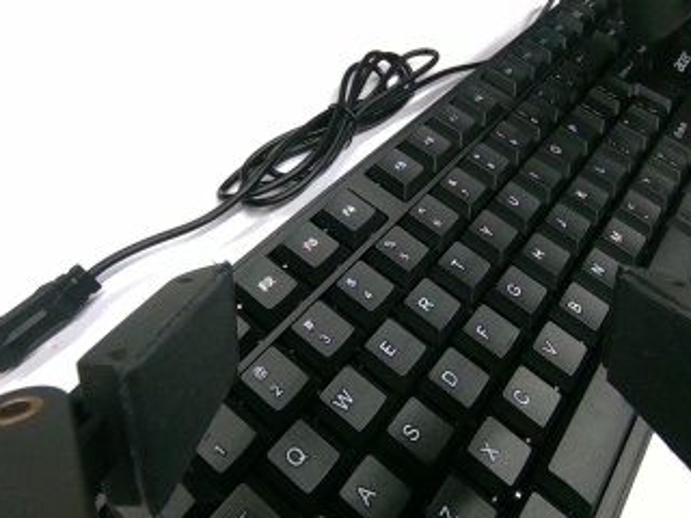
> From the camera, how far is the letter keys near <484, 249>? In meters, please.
0.159m
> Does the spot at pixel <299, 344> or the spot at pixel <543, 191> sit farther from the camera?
the spot at pixel <543, 191>
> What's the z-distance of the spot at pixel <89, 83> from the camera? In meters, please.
0.219m
